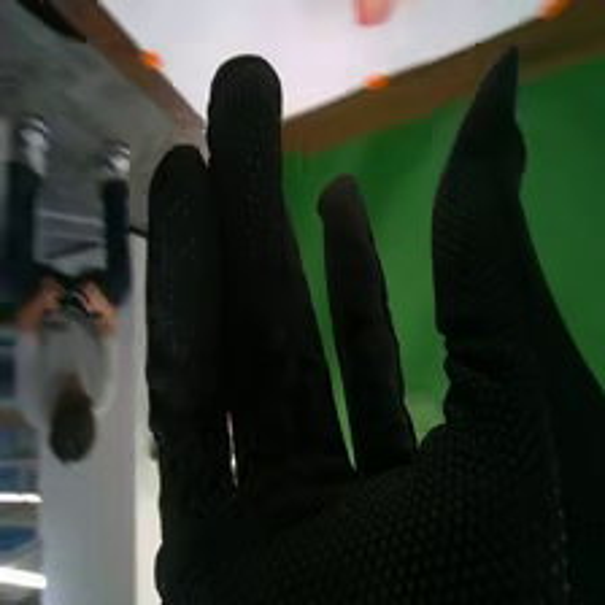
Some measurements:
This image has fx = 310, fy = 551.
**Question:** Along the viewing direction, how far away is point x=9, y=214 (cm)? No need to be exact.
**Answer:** Point x=9, y=214 sits 152 cm from the camera.

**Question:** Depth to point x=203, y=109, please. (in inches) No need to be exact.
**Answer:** Point x=203, y=109 is at a depth of 11 in.

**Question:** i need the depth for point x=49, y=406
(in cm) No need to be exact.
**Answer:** The distance between the lens and point x=49, y=406 is 158 cm.

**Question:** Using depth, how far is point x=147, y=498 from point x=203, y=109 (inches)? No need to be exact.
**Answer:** The distance separating point x=147, y=498 and point x=203, y=109 is roughly 112 in.

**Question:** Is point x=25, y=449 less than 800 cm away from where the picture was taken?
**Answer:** yes

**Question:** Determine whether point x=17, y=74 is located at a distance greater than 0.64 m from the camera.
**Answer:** yes

